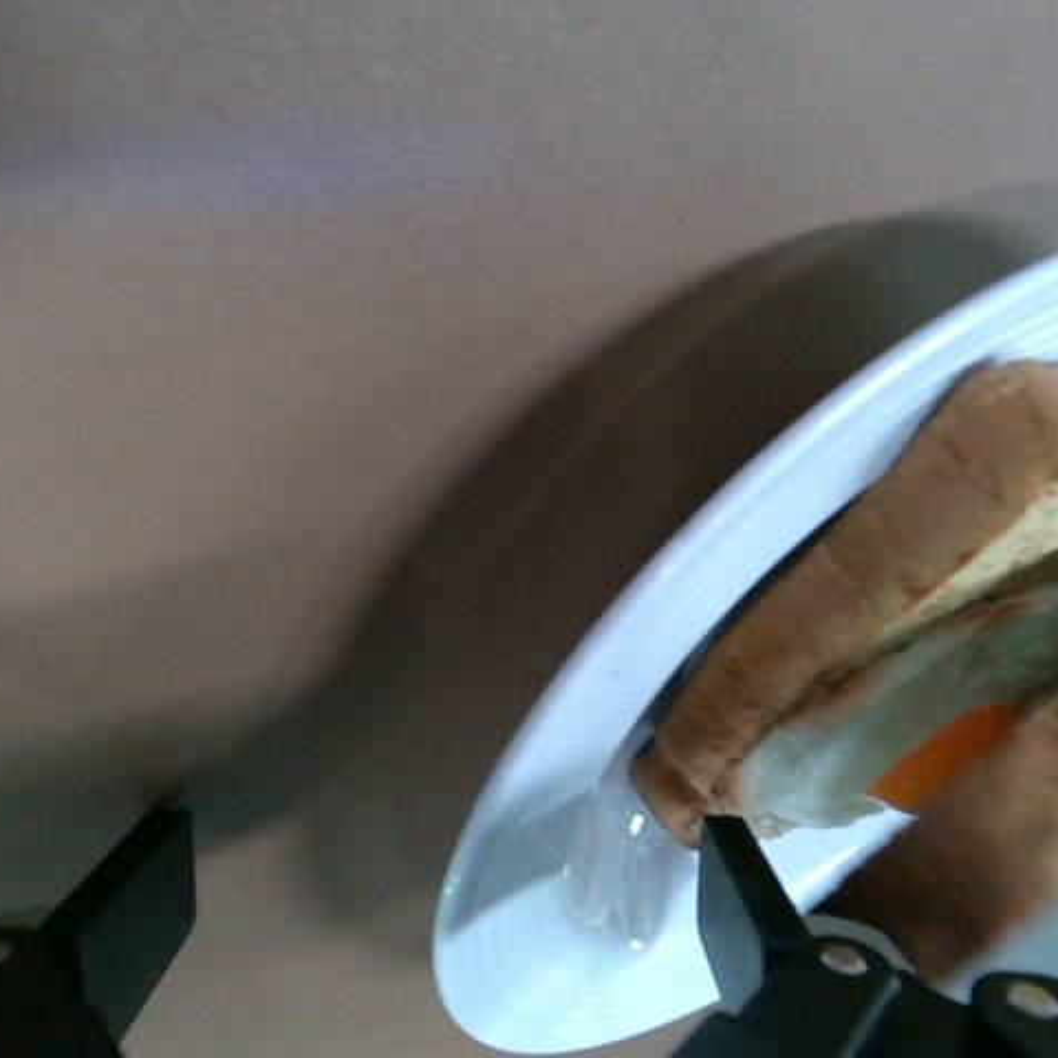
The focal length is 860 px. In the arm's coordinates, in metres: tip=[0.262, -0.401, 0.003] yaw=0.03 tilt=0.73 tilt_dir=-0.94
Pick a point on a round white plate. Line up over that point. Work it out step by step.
Round white plate: pixel (536, 981)
Going straight down, the gripper lands at: (449, 861)
Offset right in the picture ≈ 0.011 m
Offset up in the picture ≈ -0.033 m
Picture right, in the arm's axes = (cos(yaw), sin(yaw)) = (cos(0.03), sin(0.03)) = (1.000, 0.030)
Picture up, in the arm's axes = (-sin(yaw), cos(yaw)) = (-0.030, 1.000)
Move = offset right * picture right + offset up * picture up = 0.011 * (1.000, 0.030) + (-0.033) * (-0.030, 1.000) = (0.012, -0.033) m
Goal = tip + move = (0.262, -0.401) + (0.012, -0.033) = (0.274, -0.434) m
Distance to move = sqrt(0.012^2 + (-0.033)^2) = 0.035 m
Lined up before moving (within 0.02 m)? 0.035 >= 0.02, so no
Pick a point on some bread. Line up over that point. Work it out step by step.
Bread: pixel (1048, 474)
Going straight down, the gripper lands at: (449, 861)
Offset right in the picture ≈ 0.075 m
Offset up in the picture ≈ 0.087 m
Picture right, in the arm's axes = (cos(yaw), sin(yaw)) = (cos(0.03), sin(0.03)) = (1.000, 0.030)
Picture up, in the arm's axes = (-sin(yaw), cos(yaw)) = (-0.030, 1.000)
Move = offset right * picture right + offset up * picture up = 0.075 * (1.000, 0.030) + 0.087 * (-0.030, 1.000) = (0.072, 0.089) m
Goal = tip + move = (0.262, -0.401) + (0.072, 0.089) = (0.334, -0.312) m
Distance to move = sqrt(0.072^2 + 0.089^2) = 0.114 m
Lined up before moving (within 0.02 m)? 0.114 >= 0.02, so no
